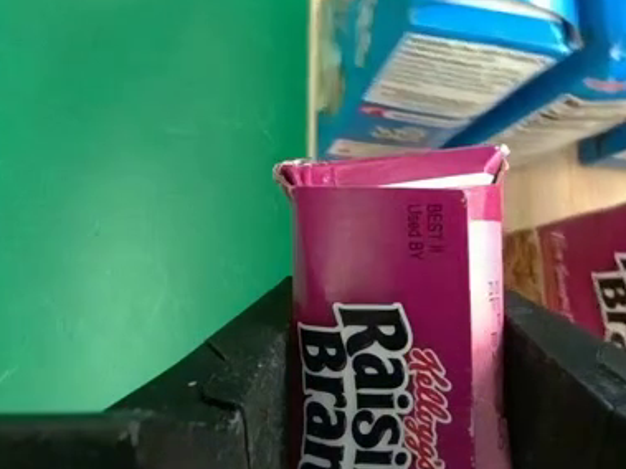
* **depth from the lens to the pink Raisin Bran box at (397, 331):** 7.9 centimeters
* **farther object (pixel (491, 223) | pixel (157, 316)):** pixel (157, 316)
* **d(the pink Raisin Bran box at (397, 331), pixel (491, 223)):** 2.2 centimeters
